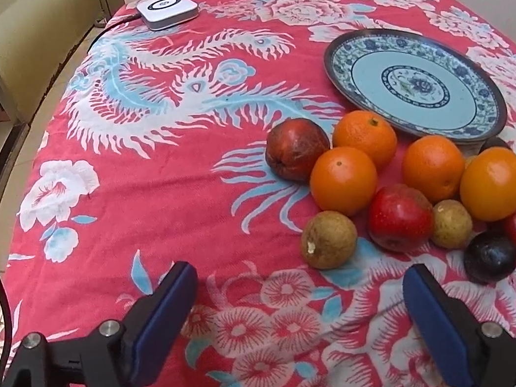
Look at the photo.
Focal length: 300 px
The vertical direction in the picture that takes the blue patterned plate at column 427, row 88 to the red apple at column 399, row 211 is down.
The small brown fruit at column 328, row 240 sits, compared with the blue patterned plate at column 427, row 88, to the left in the photo.
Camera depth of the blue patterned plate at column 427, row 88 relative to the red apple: farther.
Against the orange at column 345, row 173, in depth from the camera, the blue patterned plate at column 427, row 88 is farther.
